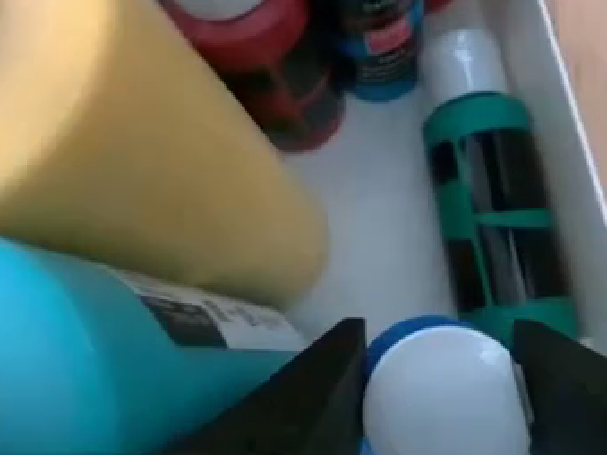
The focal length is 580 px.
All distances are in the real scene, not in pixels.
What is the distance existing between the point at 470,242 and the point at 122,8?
4.22 inches

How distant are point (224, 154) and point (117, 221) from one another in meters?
0.028

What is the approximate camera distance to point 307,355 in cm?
8.8

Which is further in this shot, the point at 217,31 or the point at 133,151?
the point at 217,31

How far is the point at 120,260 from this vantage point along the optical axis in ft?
0.328

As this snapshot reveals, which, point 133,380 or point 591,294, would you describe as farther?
point 591,294

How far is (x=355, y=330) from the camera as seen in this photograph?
9.8cm

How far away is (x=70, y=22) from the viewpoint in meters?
0.072

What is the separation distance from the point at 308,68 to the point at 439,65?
4.0 centimetres

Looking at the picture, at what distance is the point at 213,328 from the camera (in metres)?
0.091

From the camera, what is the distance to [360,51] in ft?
0.561

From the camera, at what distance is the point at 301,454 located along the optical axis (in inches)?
2.45

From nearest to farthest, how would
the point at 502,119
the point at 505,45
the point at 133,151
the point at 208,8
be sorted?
the point at 133,151, the point at 208,8, the point at 502,119, the point at 505,45

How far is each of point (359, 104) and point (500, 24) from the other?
0.055 m

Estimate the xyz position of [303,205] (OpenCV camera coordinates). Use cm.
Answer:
(0.1, -0.6, 16.8)

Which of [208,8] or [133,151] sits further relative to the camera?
[208,8]

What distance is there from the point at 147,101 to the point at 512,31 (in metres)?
0.126

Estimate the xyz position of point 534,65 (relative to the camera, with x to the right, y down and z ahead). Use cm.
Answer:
(6.5, -4.6, 15.7)

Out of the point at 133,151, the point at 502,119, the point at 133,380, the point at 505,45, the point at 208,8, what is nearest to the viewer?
the point at 133,380

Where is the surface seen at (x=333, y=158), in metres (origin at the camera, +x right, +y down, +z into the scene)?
(0.011, -0.024, 0.205)

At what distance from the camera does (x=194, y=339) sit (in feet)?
0.269

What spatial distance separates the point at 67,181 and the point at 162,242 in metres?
0.029

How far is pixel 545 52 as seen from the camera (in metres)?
0.147
